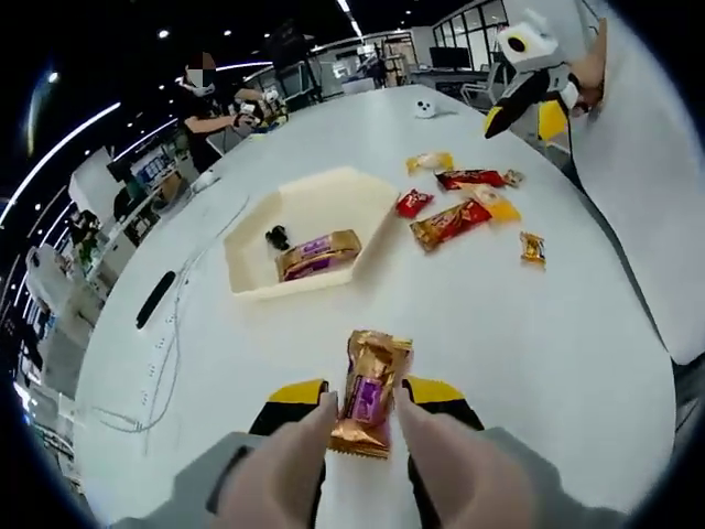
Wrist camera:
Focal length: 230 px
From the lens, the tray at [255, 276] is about 23 cm away.
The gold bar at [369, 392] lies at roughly 12 cm from the camera.
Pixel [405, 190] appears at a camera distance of 28 cm.
